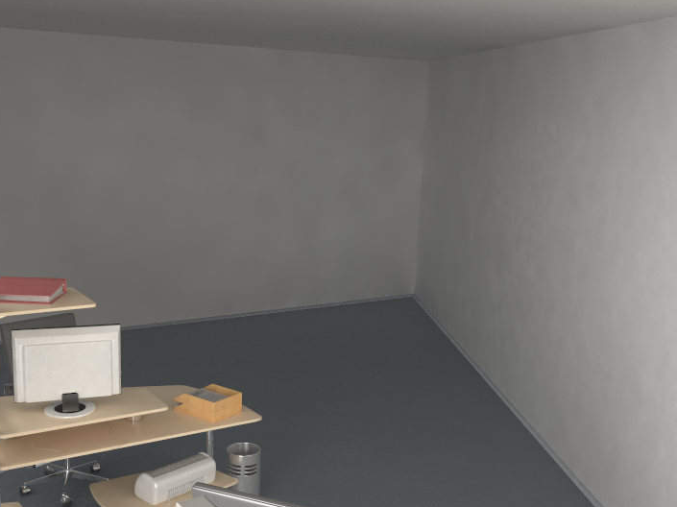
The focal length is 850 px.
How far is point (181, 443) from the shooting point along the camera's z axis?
20.1 feet

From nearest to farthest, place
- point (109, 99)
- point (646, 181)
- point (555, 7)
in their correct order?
point (555, 7)
point (646, 181)
point (109, 99)

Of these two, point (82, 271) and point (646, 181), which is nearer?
point (646, 181)

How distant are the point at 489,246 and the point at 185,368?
119 inches

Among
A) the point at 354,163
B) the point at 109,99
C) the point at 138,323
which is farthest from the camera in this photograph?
the point at 354,163

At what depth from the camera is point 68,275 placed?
8.62 metres

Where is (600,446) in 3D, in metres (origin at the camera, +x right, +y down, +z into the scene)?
(1.68, 1.24, 5.39)

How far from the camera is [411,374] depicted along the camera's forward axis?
7922 mm

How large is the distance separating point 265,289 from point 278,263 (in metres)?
0.34

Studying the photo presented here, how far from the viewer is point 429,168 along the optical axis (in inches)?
411

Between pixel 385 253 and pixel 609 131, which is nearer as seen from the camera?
pixel 609 131

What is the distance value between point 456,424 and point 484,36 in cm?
301

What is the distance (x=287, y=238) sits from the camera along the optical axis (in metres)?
9.96

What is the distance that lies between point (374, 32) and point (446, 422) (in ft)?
10.1

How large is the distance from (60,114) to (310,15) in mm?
3789

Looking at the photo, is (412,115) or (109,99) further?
(412,115)

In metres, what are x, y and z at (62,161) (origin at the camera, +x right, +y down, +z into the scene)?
(-2.70, -0.89, 8.40)

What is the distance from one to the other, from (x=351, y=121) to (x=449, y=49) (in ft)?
7.27

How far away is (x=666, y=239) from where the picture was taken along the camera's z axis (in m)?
4.64

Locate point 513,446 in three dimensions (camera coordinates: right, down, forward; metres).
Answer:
(1.31, 1.44, 6.30)

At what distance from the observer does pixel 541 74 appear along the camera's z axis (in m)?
6.67

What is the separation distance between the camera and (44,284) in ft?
13.7

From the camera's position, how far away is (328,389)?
7.41 metres
